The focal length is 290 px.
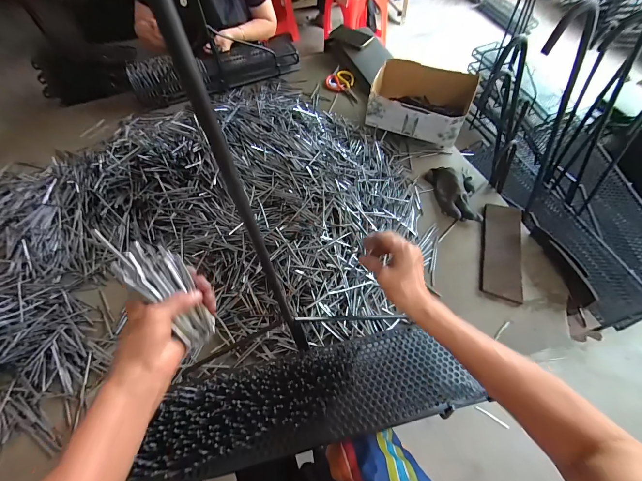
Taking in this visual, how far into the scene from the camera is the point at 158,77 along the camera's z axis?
1.005 meters

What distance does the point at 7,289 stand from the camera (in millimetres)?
685

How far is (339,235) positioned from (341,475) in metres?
0.445

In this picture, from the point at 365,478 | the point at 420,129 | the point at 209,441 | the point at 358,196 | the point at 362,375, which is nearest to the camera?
the point at 209,441

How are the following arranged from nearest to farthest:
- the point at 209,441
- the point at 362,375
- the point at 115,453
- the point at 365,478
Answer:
the point at 115,453
the point at 209,441
the point at 365,478
the point at 362,375

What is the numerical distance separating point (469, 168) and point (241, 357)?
0.764m

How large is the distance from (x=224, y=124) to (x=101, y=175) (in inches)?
13.76

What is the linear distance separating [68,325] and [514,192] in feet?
4.197

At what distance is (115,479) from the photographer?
0.270m

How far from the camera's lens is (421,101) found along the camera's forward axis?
3.028 feet

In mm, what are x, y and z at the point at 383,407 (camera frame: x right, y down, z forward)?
(124, 331, 583)

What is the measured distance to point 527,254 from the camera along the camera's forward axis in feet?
2.243

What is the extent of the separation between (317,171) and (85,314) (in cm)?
62.5

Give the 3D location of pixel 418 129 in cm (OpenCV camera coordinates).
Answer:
(28.4, -32.2, 85.3)

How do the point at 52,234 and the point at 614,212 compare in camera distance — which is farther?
the point at 614,212

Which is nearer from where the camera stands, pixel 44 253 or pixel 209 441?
pixel 209 441

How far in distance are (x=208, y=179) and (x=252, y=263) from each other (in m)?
0.265

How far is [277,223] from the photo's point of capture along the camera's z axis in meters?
0.701

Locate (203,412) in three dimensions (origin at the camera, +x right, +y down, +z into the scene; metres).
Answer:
(-0.178, 0.260, 0.444)

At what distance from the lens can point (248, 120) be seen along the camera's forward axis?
80.7cm

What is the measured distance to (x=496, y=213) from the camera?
0.717 meters

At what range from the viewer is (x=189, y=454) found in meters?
0.418

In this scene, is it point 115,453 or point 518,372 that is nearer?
point 115,453
